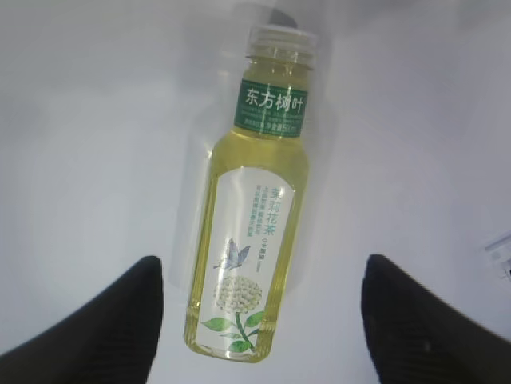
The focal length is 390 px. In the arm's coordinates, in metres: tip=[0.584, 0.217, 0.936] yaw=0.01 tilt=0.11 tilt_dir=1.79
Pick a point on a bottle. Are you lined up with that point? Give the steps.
Bottle: pixel (259, 163)
Where the gripper would land: (265, 189)
Offset right in the picture ≈ -0.003 m
Offset up in the picture ≈ 0.014 m
Picture right, in the arm's axes = (cos(yaw), sin(yaw)) = (cos(0.01), sin(0.01)) = (1.000, 0.010)
Picture up, in the arm's axes = (-sin(yaw), cos(yaw)) = (-0.010, 1.000)
Move = offset right * picture right + offset up * picture up = -0.003 * (1.000, 0.010) + 0.014 * (-0.010, 1.000) = (-0.003, 0.014) m
Goal = tip + move = (0.584, 0.217) + (-0.003, 0.014) = (0.581, 0.231) m
Length of the move = sqrt((-0.003)^2 + 0.014^2) = 0.014 m
Lined up (within 0.02 m)? 0.014 < 0.02, so yes
